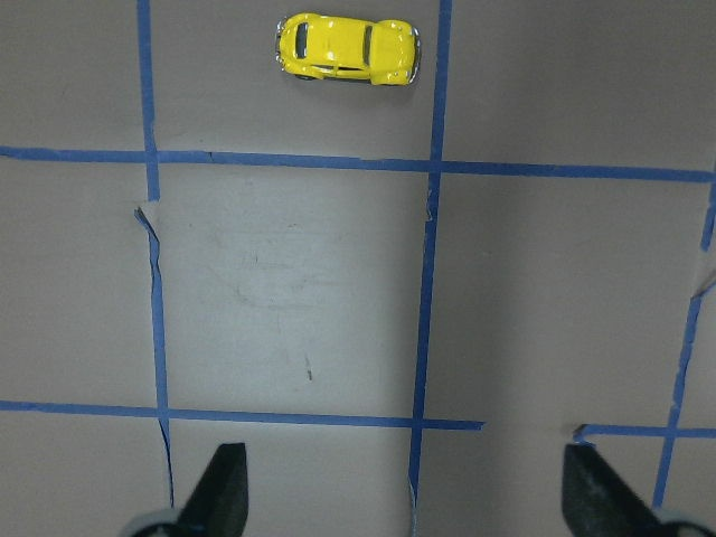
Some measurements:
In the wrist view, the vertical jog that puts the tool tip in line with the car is 198 mm up.
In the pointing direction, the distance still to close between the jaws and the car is 254 mm.
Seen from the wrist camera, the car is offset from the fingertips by 46 mm left.
